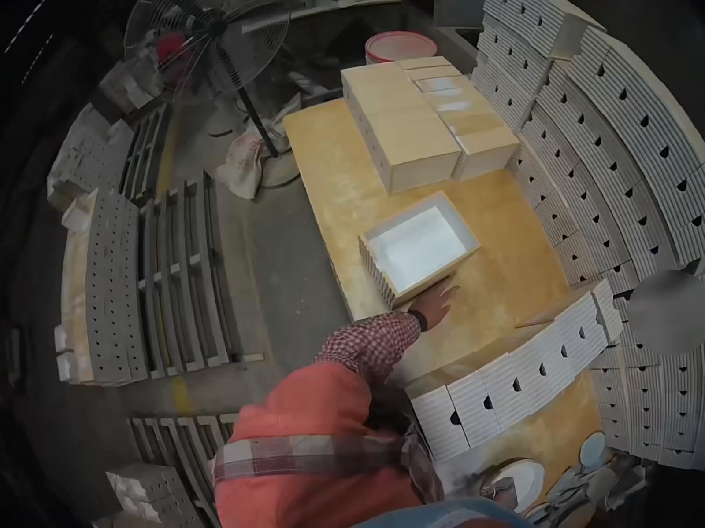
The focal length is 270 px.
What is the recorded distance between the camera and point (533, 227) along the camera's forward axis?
2.119 feet

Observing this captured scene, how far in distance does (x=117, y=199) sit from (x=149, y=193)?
304mm

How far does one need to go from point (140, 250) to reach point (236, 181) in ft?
2.57

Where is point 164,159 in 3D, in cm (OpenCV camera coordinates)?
(-141.9, -77.1, 156.4)

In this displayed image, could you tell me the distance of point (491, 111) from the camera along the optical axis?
62.2 centimetres

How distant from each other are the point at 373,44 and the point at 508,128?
2.169 ft

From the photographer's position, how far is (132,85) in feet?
5.02

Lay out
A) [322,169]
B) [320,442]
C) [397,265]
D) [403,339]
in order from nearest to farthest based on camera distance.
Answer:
[320,442] → [403,339] → [397,265] → [322,169]

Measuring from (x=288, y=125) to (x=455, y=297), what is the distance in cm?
72.7

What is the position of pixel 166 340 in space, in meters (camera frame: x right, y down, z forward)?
(-1.043, 0.441, 1.222)

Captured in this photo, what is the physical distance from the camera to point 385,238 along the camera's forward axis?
523mm

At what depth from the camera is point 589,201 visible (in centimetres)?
43.2

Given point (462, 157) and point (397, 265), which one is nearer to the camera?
point (397, 265)

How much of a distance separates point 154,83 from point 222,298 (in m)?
2.32

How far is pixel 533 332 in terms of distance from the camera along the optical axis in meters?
0.56

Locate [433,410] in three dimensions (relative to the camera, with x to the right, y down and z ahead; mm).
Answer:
(132, 244, 387)

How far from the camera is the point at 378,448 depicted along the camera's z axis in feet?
0.63

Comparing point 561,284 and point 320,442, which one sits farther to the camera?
point 561,284

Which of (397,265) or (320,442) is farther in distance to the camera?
(397,265)

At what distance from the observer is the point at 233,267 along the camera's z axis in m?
1.41

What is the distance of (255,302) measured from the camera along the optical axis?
133.3cm

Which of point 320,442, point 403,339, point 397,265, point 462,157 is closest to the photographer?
point 320,442

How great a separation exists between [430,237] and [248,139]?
1.34 m
